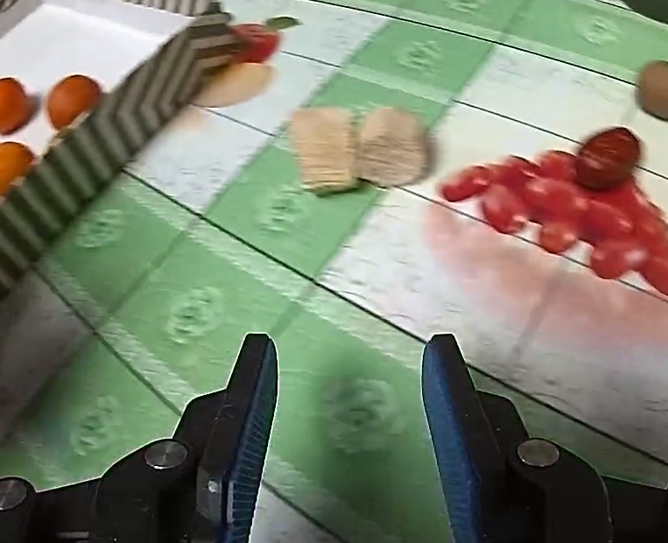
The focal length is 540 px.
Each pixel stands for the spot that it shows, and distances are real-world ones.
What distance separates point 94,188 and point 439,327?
15.8cm

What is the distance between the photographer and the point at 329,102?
222mm

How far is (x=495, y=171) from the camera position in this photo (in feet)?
0.601

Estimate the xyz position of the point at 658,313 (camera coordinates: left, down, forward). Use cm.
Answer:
(-9.7, 1.5, 14.2)

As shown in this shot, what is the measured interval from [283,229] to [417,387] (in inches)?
2.94

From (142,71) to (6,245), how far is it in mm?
93

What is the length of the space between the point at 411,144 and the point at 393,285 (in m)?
0.047

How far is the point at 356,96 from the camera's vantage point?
22.0 cm

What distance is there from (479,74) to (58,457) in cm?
21.9

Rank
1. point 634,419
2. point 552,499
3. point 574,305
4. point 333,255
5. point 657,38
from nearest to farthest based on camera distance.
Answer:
1. point 552,499
2. point 634,419
3. point 574,305
4. point 333,255
5. point 657,38

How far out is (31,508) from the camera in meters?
0.065

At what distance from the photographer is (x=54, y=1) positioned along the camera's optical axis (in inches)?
12.71

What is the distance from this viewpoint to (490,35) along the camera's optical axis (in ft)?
0.739

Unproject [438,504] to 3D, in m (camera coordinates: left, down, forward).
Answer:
(-0.027, 0.061, 0.130)

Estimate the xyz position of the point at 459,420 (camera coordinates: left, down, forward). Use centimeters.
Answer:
(-2.1, 2.6, 8.8)

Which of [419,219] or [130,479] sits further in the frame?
[419,219]

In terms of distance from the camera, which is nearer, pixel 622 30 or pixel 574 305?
pixel 574 305

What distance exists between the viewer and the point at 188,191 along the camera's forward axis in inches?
8.30

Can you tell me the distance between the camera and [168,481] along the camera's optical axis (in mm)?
74

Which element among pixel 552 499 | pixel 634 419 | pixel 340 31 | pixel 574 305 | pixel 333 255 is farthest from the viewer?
pixel 340 31

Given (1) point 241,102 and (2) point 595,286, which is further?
(1) point 241,102

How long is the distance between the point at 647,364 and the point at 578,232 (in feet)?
0.163

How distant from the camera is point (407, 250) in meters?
0.174
